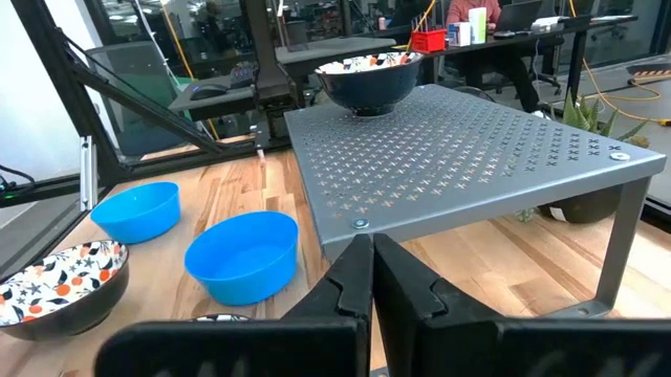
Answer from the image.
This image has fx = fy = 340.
distance from fingertips to the patterned bowl near 59,283 ... 17 inches
the blue bowl near 241,256 vertical displacement from fingertip boresight, wrist camera ... down by 6 inches
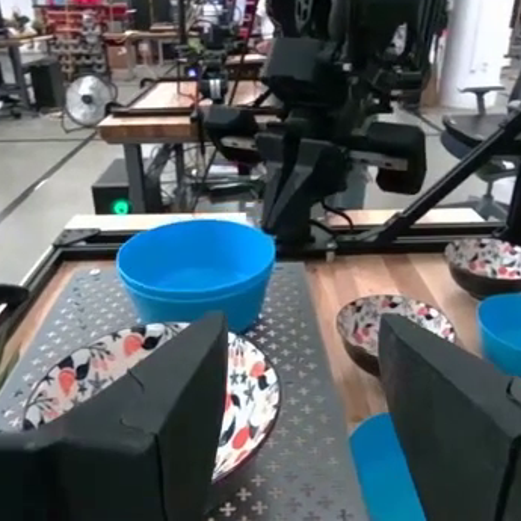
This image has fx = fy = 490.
distance from fingertips to the blue bowl near 198,258 ... 13 inches
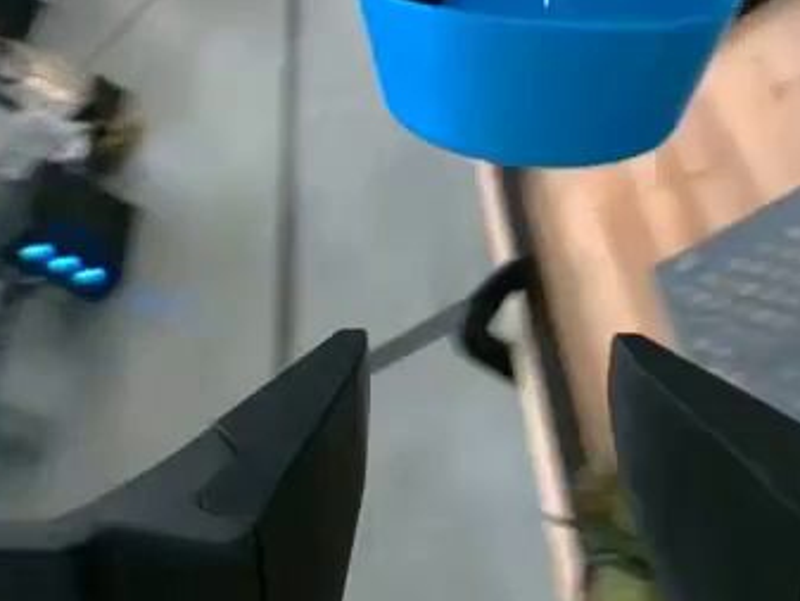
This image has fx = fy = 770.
distance from fingertips to the blue bowl near 540,70 ... 4 inches
